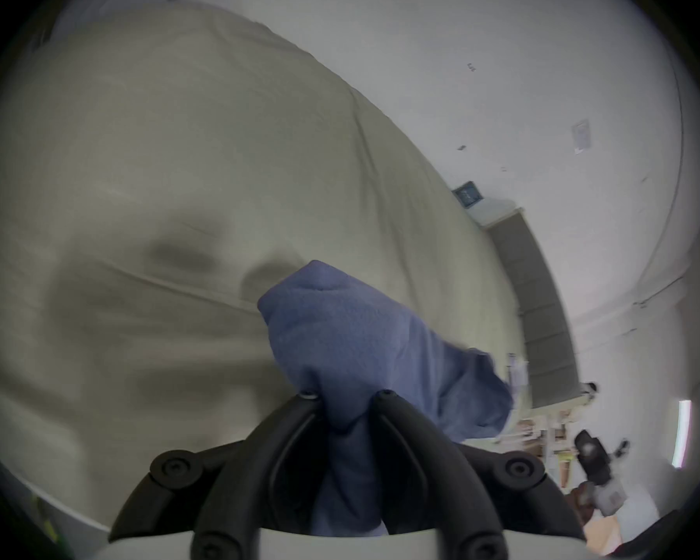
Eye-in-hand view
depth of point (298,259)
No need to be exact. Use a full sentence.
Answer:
Seen from the camera, point (298,259) lies at a depth of 19 centimetres.
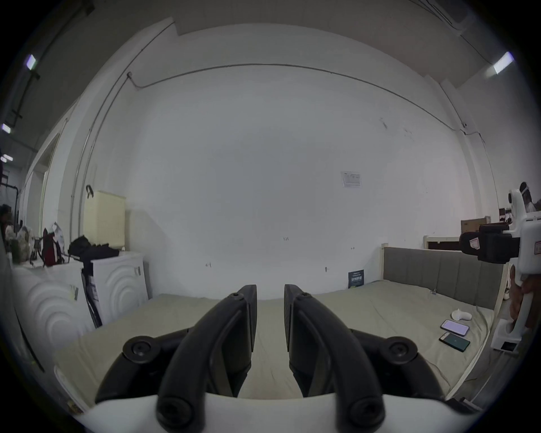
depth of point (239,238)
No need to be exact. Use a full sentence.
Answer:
Seen from the camera, point (239,238) lies at a depth of 125 centimetres.
